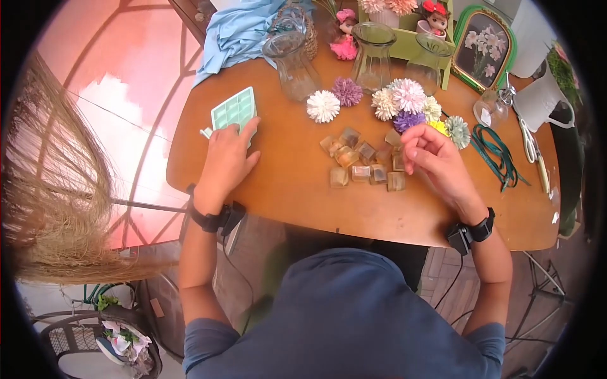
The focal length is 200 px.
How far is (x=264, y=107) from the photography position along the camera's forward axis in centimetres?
42.1

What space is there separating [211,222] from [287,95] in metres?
0.31

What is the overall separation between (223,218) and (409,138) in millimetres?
328

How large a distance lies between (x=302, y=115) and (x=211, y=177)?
0.723ft

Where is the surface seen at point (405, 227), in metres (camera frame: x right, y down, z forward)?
(0.190, 0.065, 0.309)

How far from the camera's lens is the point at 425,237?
29.9 cm

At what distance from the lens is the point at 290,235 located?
1.872 feet

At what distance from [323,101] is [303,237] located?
1.240 ft

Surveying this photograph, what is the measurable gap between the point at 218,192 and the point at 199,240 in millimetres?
93

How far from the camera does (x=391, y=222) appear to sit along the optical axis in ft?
1.03

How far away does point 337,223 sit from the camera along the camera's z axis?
33.8 centimetres

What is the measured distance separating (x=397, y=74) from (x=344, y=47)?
13.8 centimetres

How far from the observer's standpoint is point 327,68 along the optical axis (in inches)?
15.36

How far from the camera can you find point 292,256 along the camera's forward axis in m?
0.58

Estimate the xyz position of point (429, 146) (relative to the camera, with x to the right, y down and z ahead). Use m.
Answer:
(0.188, -0.064, 0.232)

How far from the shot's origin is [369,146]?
13.04 inches

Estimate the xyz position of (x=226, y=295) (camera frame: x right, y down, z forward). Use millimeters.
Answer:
(-557, 792, 1255)

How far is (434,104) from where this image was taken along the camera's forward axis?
28.2cm
